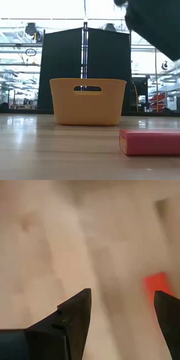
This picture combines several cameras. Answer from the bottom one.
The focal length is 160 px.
the block at (158, 284) observed depth (inches)	7.4
the block at (158, 284) L/R	right
